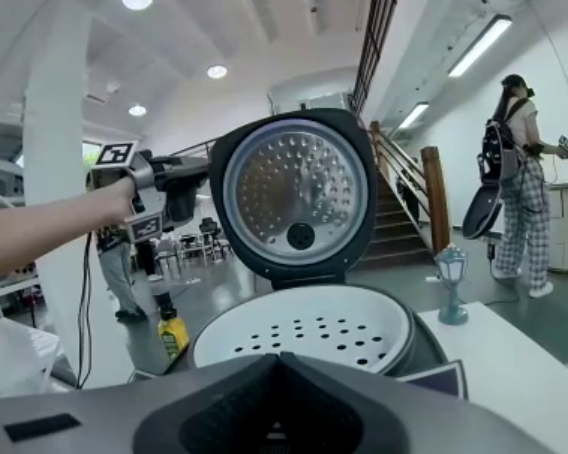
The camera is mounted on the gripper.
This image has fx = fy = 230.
How far away from the viewer does pixel x=183, y=218 sit? (Unit: cm) Roughly is fine. Don't use digits.
Thirty-six centimetres.

Who's farther from the camera here, pixel x=385, y=164 or pixel x=134, y=57?
Pixel x=134, y=57.

How far back from the lens is pixel x=466, y=286? (Unit: cm) Roughly is fine. Don't use digits.
One hundred sixty-five centimetres.

What's the depth of pixel x=198, y=309 in this frame? (Unit: cm) Roughly is fine. Don't use digits.
Two hundred forty-one centimetres.

Pixel x=198, y=309 is how far from pixel x=108, y=159? (Unit: cm) Roughly is fine. Don't use digits.
Two hundred forty-nine centimetres.

